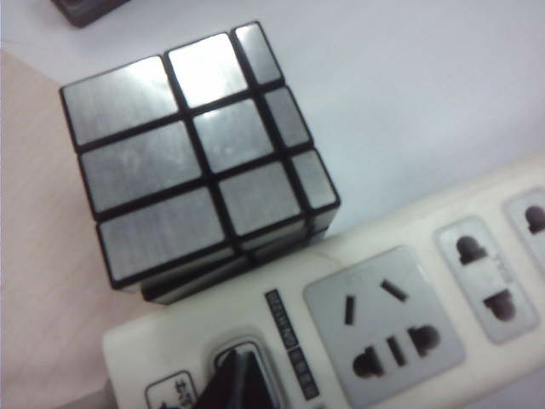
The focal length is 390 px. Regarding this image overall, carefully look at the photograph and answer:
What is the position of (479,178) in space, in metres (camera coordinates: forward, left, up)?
(0.119, -0.061, 0.008)

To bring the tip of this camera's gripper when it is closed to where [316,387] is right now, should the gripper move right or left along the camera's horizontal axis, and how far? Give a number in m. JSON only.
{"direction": "right", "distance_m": 0.019}

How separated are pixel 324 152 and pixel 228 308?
0.077 meters

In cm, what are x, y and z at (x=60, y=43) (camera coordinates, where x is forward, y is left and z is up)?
(16.9, 9.5, 7.0)

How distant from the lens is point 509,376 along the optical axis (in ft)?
0.340

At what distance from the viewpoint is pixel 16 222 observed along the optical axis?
0.485 feet

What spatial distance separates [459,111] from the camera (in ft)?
0.530

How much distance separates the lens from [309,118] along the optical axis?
0.160m

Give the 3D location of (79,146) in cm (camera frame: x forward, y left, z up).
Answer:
(9.5, 4.9, 1.5)

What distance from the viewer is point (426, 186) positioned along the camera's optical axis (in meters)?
0.153

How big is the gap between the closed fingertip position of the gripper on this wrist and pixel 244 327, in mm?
11

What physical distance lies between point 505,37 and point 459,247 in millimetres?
115

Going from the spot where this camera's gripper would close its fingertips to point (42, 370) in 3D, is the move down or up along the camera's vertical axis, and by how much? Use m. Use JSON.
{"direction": "down", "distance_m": 0.019}

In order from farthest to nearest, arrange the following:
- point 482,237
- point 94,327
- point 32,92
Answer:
point 32,92
point 94,327
point 482,237

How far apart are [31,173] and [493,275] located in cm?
16.7

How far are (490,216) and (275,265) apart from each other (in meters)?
0.065

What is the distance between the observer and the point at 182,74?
100mm

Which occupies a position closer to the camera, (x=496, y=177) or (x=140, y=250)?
(x=140, y=250)

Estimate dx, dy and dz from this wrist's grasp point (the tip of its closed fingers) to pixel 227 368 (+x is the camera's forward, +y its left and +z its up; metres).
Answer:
(-0.007, 0.002, 0.001)

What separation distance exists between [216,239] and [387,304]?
52 millimetres

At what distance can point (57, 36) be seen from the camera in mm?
170

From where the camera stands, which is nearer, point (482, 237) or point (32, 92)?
point (482, 237)

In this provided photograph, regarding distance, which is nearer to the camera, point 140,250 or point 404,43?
point 140,250

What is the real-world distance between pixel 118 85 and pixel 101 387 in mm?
101

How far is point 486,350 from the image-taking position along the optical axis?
0.104m

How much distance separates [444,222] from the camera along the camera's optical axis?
11.3 centimetres

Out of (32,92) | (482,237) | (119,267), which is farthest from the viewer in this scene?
(32,92)
